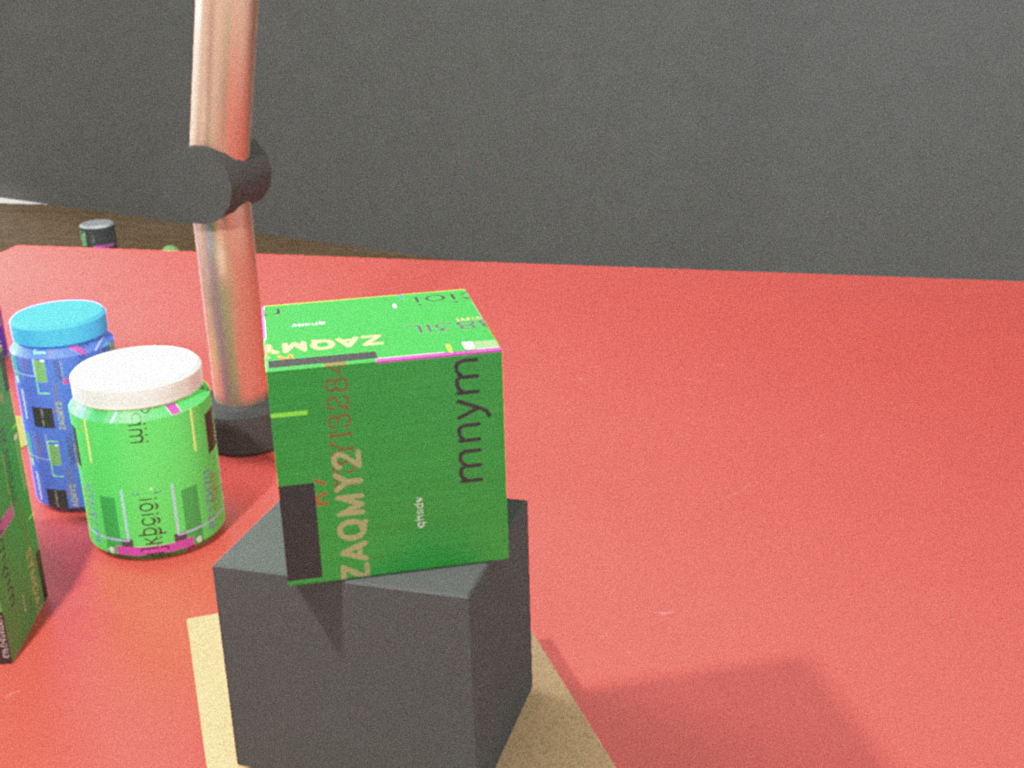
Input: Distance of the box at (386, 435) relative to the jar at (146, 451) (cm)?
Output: The vector from the jar at (146, 451) to the box at (386, 435) has a length of 35.3 centimetres.
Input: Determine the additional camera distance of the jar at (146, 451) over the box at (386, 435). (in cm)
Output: The depth offset of the jar at (146, 451) relative to the box at (386, 435) is 30.9 centimetres.
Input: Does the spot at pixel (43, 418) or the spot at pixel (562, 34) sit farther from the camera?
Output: For the spot at pixel (43, 418) versus the spot at pixel (562, 34), the deeper object is the spot at pixel (562, 34).
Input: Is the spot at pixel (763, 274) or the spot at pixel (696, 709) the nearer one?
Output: Comparing how far the spot at pixel (763, 274) and the spot at pixel (696, 709) are from the camera, the nearer is the spot at pixel (696, 709).
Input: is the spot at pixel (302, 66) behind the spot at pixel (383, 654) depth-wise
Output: Yes.
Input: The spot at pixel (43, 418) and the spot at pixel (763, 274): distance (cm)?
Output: Going straight from the spot at pixel (43, 418) to the spot at pixel (763, 274) covers 75.6 centimetres.
